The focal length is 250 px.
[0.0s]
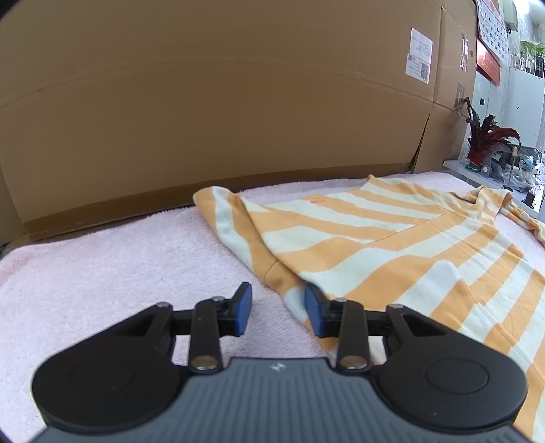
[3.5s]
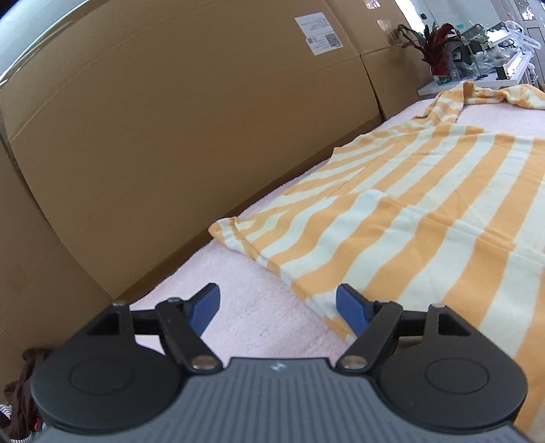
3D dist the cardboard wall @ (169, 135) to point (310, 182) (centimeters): 23
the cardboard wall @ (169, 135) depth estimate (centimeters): 35
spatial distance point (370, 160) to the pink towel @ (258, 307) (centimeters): 24
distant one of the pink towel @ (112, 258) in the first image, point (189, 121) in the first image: point (189, 121) in the first image
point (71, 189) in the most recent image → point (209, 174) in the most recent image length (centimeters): 24
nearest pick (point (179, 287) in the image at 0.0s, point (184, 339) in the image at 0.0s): point (184, 339) in the image at 0.0s
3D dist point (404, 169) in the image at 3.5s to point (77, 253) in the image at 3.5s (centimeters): 50
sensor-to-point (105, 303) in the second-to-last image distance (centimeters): 15
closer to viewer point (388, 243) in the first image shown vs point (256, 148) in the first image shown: point (388, 243) in the first image shown
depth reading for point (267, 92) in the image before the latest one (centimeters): 26
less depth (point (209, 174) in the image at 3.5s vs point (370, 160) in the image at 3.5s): point (370, 160) in the image at 3.5s
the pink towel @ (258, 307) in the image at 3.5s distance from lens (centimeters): 21
